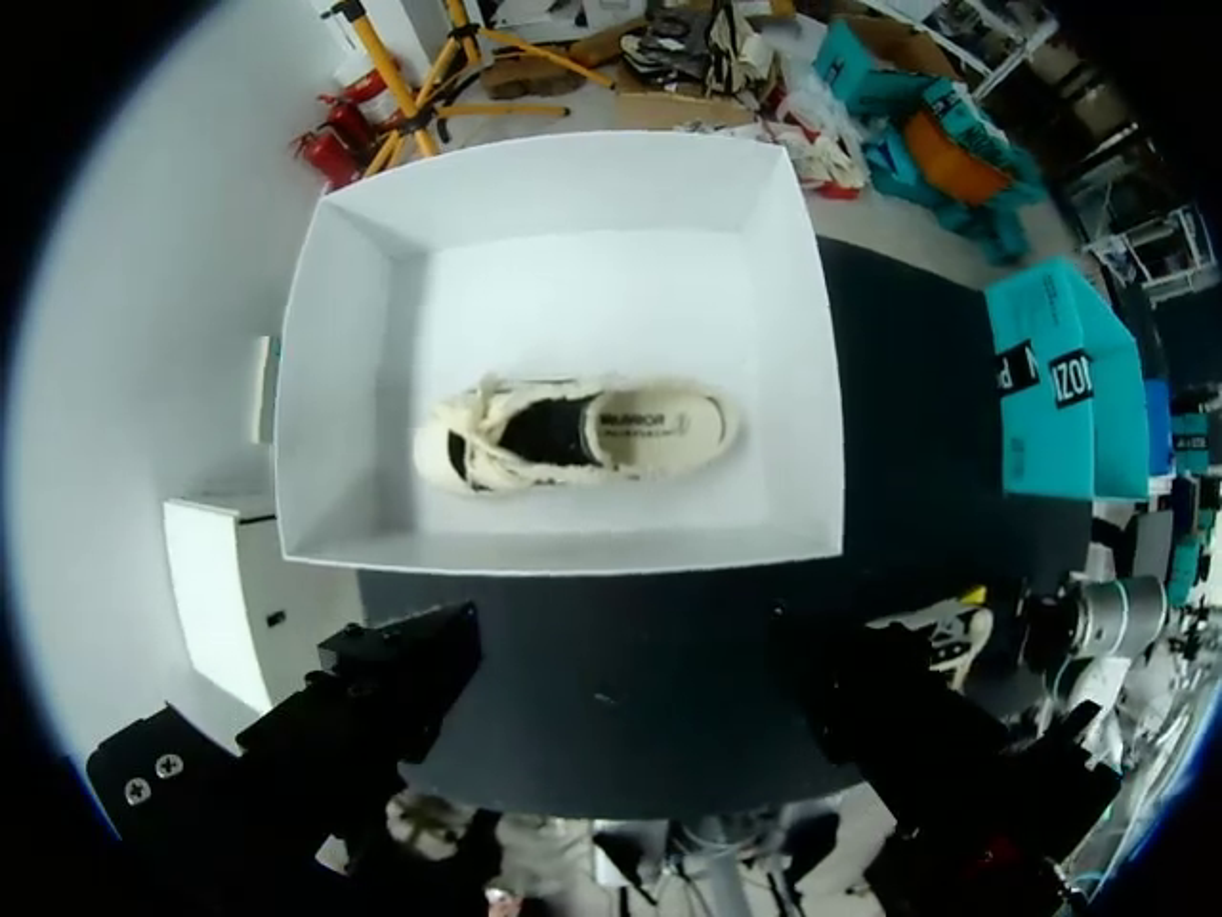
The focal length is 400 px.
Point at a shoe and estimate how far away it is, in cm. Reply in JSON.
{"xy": [503, 438], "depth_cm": 29.2}
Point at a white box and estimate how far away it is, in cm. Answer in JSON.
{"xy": [631, 256], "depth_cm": 34.7}
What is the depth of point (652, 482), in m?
0.348
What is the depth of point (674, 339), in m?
0.348
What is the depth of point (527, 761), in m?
0.352
